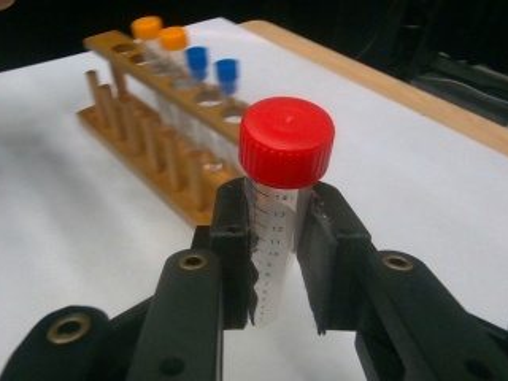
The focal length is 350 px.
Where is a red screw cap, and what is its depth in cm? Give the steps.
Location: (286, 134)
Edge pixels: (240, 142), (332, 142)
Apparent span = 332 - 240 = 92 px
True span ≈ 1.6 cm
Distance from the camera = focal length · true span / apparent span = 350 · 1.6 / 92 = 6.1 cm
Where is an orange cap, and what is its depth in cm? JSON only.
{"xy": [146, 26], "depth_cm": 25.9}
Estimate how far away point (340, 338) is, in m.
0.22
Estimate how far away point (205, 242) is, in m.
0.09
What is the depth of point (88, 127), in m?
0.36
